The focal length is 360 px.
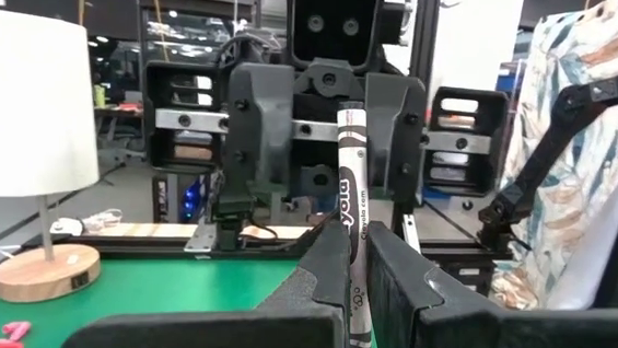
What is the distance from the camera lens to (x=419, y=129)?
0.180 m

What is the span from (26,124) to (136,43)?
3262mm

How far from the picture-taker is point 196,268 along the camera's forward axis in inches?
27.20

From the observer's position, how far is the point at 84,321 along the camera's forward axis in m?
0.521

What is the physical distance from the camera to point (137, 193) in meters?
3.266

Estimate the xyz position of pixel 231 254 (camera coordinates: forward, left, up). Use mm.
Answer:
(731, 158, -165)

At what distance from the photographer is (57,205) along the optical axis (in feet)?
9.212

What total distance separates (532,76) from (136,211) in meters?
2.826

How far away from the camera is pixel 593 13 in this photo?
1.471m

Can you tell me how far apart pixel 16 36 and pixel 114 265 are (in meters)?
0.414

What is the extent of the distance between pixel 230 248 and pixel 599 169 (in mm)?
1383

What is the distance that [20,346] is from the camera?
393 millimetres

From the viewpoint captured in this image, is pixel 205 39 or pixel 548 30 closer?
pixel 548 30

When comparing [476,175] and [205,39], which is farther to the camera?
[205,39]

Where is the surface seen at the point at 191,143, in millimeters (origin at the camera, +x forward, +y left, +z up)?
(213, 69, 18)

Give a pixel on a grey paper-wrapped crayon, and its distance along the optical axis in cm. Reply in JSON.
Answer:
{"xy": [351, 230], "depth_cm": 10.1}

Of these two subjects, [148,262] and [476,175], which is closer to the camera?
[476,175]

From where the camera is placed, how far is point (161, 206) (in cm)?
226.9
